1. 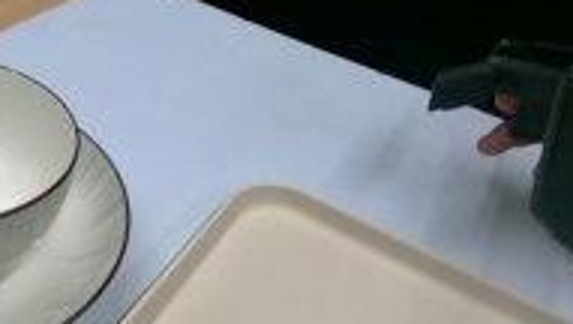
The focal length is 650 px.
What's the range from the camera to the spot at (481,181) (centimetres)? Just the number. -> 47.1
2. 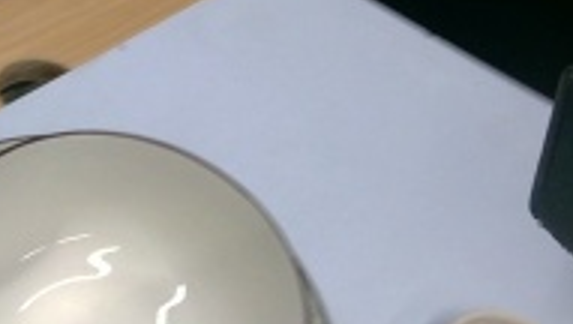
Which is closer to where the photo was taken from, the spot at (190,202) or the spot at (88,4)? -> spot at (190,202)
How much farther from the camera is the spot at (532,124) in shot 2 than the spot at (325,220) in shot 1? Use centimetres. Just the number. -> 7.3
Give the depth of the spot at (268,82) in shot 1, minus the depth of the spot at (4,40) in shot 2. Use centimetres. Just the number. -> 13.1
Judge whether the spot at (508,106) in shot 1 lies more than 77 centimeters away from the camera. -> no
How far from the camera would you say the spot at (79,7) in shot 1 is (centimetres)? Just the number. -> 51.5
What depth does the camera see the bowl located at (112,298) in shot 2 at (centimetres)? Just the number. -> 24.1
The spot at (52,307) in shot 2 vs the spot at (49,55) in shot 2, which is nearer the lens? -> spot at (52,307) in shot 2
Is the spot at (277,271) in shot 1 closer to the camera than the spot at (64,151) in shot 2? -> no
